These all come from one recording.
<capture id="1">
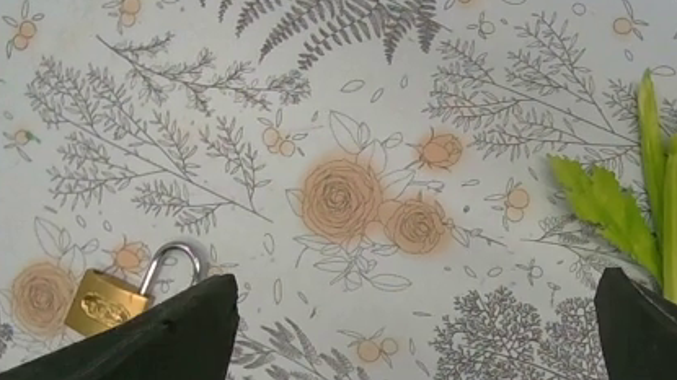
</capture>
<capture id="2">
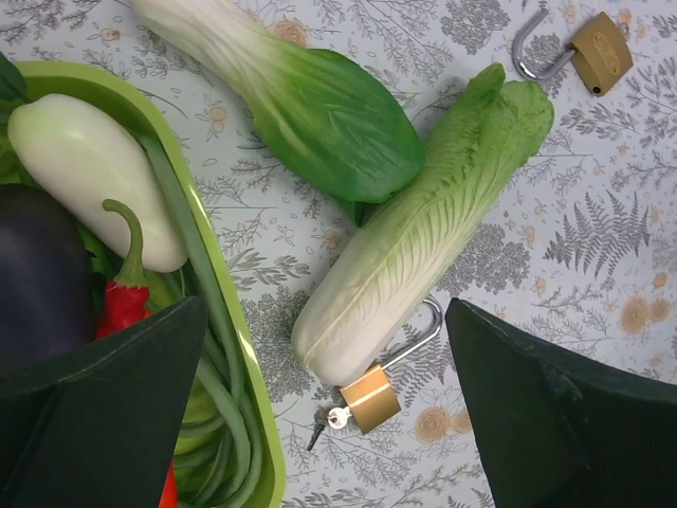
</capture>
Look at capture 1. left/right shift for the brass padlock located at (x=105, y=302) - left: 162 mm
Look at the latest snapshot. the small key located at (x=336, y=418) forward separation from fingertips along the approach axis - 52 mm
